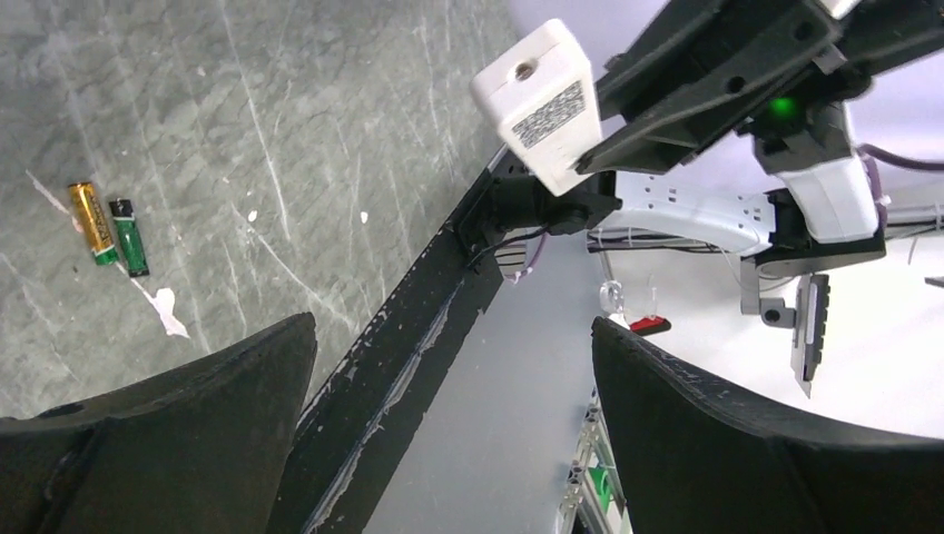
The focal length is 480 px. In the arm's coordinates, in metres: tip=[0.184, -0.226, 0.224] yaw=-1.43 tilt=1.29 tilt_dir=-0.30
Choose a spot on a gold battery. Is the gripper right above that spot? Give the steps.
Gold battery: pixel (87, 205)
Going straight down, the gripper lands at: (138, 332)
Offset right in the picture ~ -0.035 m
Offset up in the picture ~ 0.062 m
Picture right, in the arm's axes = (cos(yaw), sin(yaw)) = (cos(-1.43), sin(-1.43)) = (0.140, -0.990)
Picture up, in the arm's axes = (-sin(yaw), cos(yaw)) = (0.990, 0.140)
Move = offset right * picture right + offset up * picture up = -0.035 * (0.140, -0.990) + 0.062 * (0.990, 0.140) = (0.056, 0.043) m
Goal = tip + move = (0.184, -0.226) + (0.056, 0.043) = (0.240, -0.183) m
Distance to move = sqrt(0.056**2 + 0.043**2) = 0.071 m
Lined up (within 0.02 m)? 0.071 >= 0.02, so no
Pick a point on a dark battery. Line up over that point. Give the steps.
Dark battery: pixel (123, 210)
Going straight down, the gripper lands at: (138, 332)
Offset right in the picture ~ -0.019 m
Offset up in the picture ~ 0.063 m
Picture right, in the arm's axes = (cos(yaw), sin(yaw)) = (cos(-1.43), sin(-1.43)) = (0.140, -0.990)
Picture up, in the arm's axes = (-sin(yaw), cos(yaw)) = (0.990, 0.140)
Move = offset right * picture right + offset up * picture up = -0.019 * (0.140, -0.990) + 0.063 * (0.990, 0.140) = (0.060, 0.028) m
Goal = tip + move = (0.184, -0.226) + (0.060, 0.028) = (0.244, -0.198) m
Distance to move = sqrt(0.060**2 + 0.028**2) = 0.066 m
Lined up to begin with (within 0.02 m)? 0.066 >= 0.02, so no
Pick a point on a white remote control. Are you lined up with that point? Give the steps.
White remote control: pixel (532, 89)
Going straight down, the gripper lands at: (138, 332)
Offset right in the picture ~ 0.000 m
Offset up in the picture ~ 0.070 m
Picture right, in the arm's axes = (cos(yaw), sin(yaw)) = (cos(-1.43), sin(-1.43)) = (0.140, -0.990)
Picture up, in the arm's axes = (-sin(yaw), cos(yaw)) = (0.990, 0.140)
Move = offset right * picture right + offset up * picture up = 0.000 * (0.140, -0.990) + 0.070 * (0.990, 0.140) = (0.069, 0.010) m
Goal = tip + move = (0.184, -0.226) + (0.069, 0.010) = (0.253, -0.216) m
Distance to move = sqrt(0.069**2 + 0.010**2) = 0.070 m
Lined up (within 0.02 m)? 0.070 >= 0.02, so no
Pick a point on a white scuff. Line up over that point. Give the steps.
White scuff: pixel (37, 186)
Going straight down, the gripper lands at: (138, 332)
Offset right in the picture ~ -0.053 m
Offset up in the picture ~ 0.068 m
Picture right, in the arm's axes = (cos(yaw), sin(yaw)) = (cos(-1.43), sin(-1.43)) = (0.140, -0.990)
Picture up, in the arm's axes = (-sin(yaw), cos(yaw)) = (0.990, 0.140)
Move = offset right * picture right + offset up * picture up = -0.053 * (0.140, -0.990) + 0.068 * (0.990, 0.140) = (0.060, 0.062) m
Goal = tip + move = (0.184, -0.226) + (0.060, 0.062) = (0.244, -0.164) m
Distance to move = sqrt(0.060**2 + 0.062**2) = 0.086 m
Lined up to begin with (within 0.02 m)? 0.086 >= 0.02, so no
